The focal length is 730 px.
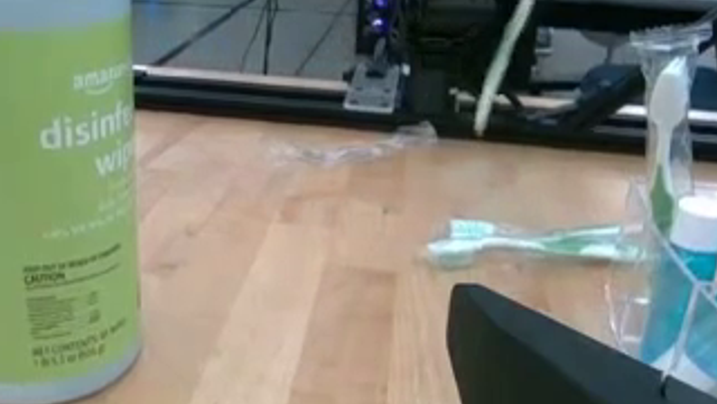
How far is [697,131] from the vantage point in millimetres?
780

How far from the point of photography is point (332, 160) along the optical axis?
2.178 feet

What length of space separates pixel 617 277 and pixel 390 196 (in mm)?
180

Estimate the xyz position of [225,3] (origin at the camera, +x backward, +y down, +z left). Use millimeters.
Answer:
(-4778, -1333, 900)

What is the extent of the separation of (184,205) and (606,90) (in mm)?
420

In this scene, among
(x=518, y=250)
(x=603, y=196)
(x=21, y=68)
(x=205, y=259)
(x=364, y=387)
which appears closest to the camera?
(x=21, y=68)

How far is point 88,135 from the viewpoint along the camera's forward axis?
0.29 meters

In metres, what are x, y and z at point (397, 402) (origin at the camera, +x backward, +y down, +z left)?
(-0.369, 0.099, -0.018)

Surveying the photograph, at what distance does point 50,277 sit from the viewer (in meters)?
0.31

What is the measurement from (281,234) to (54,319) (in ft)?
0.74

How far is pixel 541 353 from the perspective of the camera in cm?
8.8

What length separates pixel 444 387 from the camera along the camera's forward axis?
38.4cm

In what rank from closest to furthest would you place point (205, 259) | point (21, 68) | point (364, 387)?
point (21, 68) < point (364, 387) < point (205, 259)

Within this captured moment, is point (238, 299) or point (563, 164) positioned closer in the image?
point (238, 299)

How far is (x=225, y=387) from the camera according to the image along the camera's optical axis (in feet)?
1.19

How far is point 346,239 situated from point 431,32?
0.938 ft

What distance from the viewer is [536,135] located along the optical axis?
0.74 metres

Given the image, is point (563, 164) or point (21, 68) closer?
point (21, 68)

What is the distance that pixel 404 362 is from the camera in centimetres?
40.1

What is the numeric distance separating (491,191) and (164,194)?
26.9 cm

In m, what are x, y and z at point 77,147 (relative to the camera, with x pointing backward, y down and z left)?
(-0.289, -0.023, 0.117)

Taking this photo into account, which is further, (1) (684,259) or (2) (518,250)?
(2) (518,250)

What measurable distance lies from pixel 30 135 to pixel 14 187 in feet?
0.08
